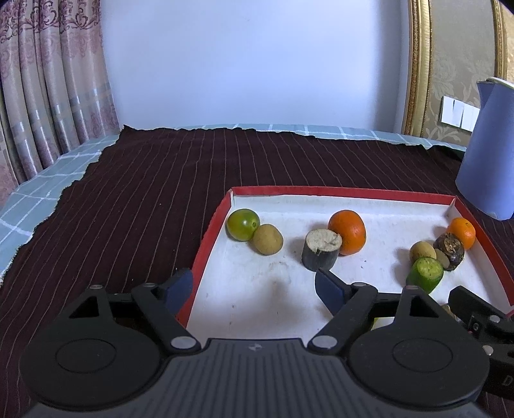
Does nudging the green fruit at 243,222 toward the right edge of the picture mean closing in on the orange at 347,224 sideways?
Yes.

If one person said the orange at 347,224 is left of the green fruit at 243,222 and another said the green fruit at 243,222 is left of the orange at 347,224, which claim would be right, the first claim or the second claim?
The second claim.

